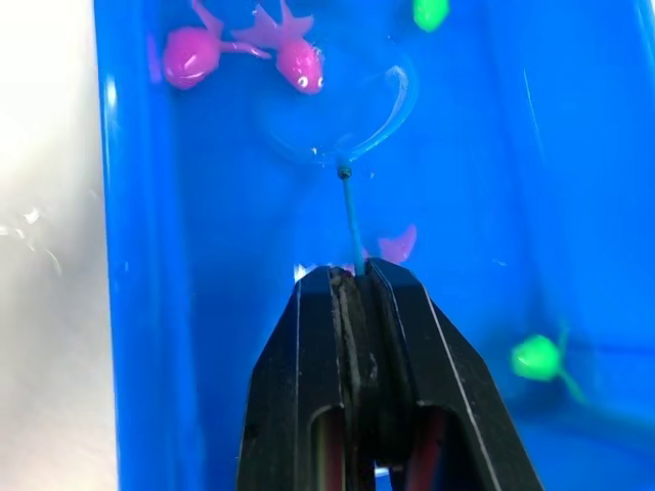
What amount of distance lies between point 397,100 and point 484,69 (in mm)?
49

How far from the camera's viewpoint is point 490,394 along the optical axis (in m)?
0.058

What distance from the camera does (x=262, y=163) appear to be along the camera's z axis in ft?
0.533

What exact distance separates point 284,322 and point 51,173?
0.143 m

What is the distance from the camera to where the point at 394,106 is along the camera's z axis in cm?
17.6

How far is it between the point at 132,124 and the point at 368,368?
0.100m

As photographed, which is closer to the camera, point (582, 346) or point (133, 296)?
point (133, 296)

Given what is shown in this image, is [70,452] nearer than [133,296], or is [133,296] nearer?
[133,296]

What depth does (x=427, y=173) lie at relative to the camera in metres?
0.176

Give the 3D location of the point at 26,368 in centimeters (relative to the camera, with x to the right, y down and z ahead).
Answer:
(-11.3, 4.7, 14.7)

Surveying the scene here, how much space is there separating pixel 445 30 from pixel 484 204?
84mm

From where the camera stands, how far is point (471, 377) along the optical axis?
0.194 ft

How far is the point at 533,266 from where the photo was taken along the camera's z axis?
0.179m

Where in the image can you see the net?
(344,166)

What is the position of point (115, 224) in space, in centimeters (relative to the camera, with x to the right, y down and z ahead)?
(-4.7, -0.4, 8.8)

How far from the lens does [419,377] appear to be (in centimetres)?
5.7

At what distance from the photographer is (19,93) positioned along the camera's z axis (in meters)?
0.158
